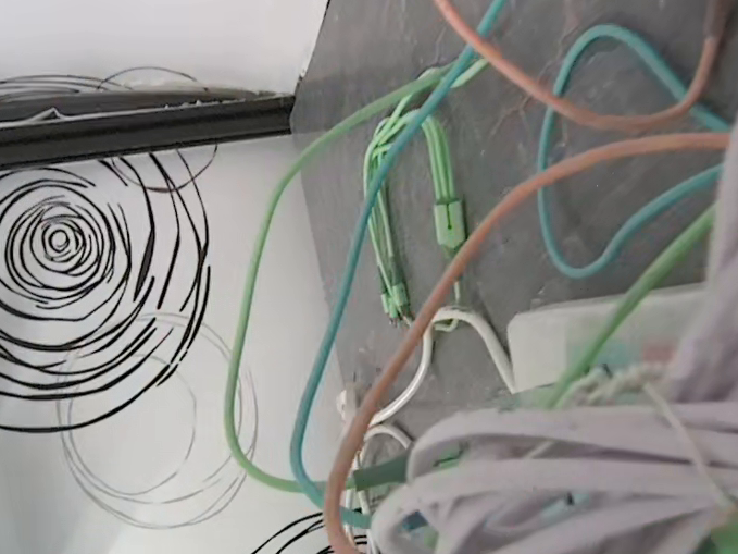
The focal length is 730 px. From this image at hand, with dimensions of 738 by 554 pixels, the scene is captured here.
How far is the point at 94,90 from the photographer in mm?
748

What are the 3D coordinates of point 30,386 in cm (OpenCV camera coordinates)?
(-33.0, 10.3, 70.7)

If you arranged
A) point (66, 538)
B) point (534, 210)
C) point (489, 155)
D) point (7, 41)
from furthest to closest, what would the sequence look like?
point (66, 538) > point (7, 41) > point (489, 155) > point (534, 210)

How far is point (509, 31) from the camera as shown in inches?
12.82

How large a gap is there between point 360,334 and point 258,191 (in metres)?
0.246

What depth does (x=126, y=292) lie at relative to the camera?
29.42 inches

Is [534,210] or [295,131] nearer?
[534,210]

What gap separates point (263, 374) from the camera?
0.763 m

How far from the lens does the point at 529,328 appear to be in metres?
0.277

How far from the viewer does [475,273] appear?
0.392 metres

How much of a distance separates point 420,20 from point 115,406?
487 mm

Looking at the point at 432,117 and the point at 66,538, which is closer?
the point at 432,117

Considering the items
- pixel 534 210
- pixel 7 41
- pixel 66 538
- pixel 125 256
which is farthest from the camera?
pixel 125 256

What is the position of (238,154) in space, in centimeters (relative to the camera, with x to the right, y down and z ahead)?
(-14.1, -11.9, 80.3)

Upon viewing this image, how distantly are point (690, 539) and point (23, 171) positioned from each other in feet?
2.514

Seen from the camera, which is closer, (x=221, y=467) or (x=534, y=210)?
(x=534, y=210)

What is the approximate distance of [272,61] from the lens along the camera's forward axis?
74.0 cm

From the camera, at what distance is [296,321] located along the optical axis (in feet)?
2.562

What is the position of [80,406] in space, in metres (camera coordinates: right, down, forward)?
(-0.285, 0.122, 0.715)

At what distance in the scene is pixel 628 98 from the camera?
0.256 m

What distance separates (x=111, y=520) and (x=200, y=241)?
0.916ft

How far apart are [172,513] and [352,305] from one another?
279mm

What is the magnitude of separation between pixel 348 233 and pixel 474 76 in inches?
10.48
